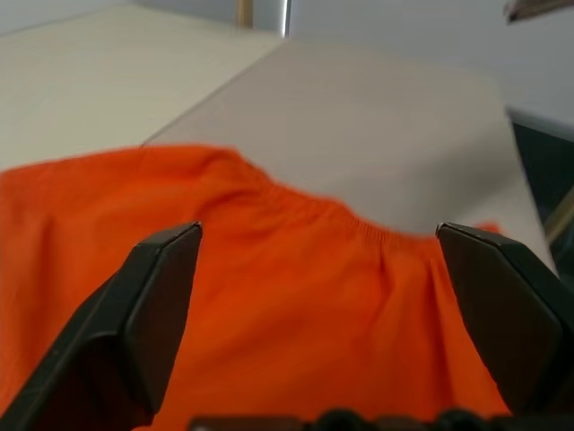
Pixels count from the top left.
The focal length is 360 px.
**I need to know which of the fabric at [268, 295] and the point at [490, 178] is farther from the camera.
[1] the point at [490, 178]
[2] the fabric at [268, 295]**
1

**does the camera sit more than 500 mm from the point at [114, 229]
[1] No
[2] Yes**
1

**Is the point at [349, 388] less than 200 mm away from where the picture was taken?
[1] Yes
[2] No**
1

**Which object has the greater depth, the point at [313, 177] or the point at [257, 324]?
[1] the point at [257, 324]
[2] the point at [313, 177]**
2

**Give the depth of the point at [445, 375] relative to the camera.
[1] 286 mm
[2] 724 mm
[3] 180 mm
[4] 455 mm**
3

**how far away is the point at [266, 294] from the camera in this shot
[1] 440 mm
[2] 206 mm**
2

